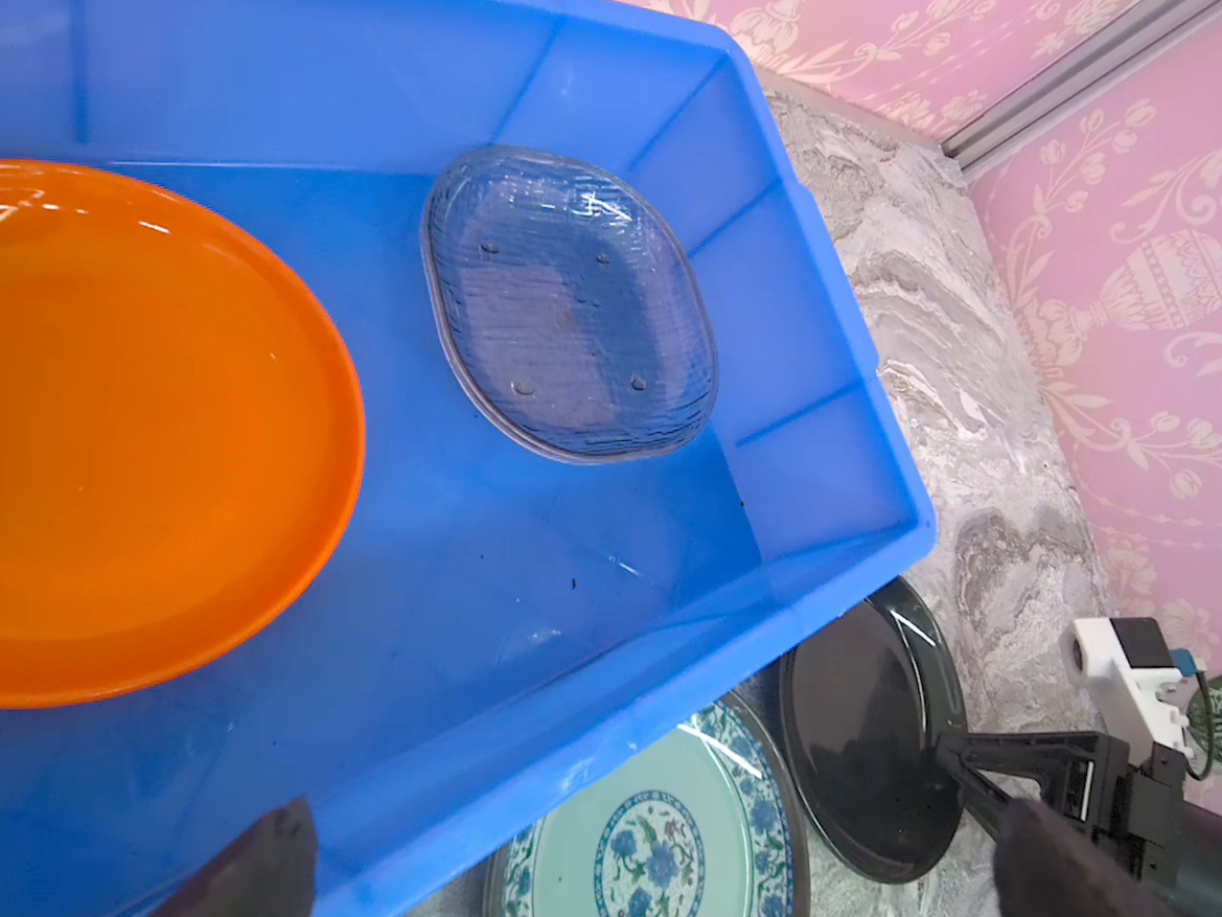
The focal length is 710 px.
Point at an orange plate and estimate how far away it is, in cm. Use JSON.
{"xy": [10, 403], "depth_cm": 19.6}
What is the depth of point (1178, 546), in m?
0.63
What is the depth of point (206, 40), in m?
0.21
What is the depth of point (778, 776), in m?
0.32
